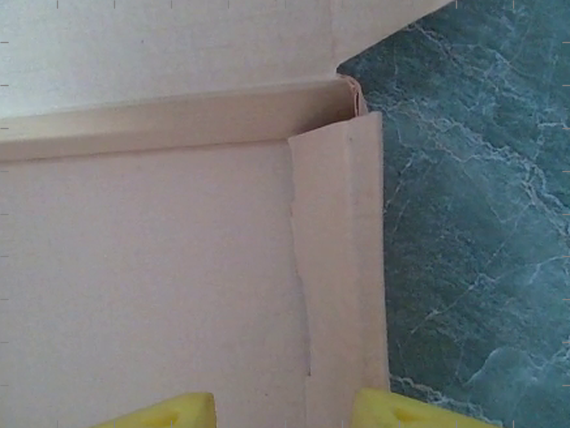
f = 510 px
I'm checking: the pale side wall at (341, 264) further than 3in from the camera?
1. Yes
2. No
1
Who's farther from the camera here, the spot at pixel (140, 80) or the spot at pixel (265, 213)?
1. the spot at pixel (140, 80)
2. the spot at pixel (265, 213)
2
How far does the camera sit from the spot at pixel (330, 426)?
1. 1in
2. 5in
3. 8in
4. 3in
2
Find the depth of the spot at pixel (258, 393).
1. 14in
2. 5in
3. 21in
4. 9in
2
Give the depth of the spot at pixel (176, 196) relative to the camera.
5in
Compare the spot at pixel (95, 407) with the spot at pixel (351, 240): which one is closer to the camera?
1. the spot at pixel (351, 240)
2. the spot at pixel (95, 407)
1
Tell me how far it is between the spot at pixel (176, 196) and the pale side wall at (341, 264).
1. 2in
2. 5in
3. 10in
1
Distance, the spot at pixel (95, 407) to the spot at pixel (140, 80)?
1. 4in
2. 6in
1
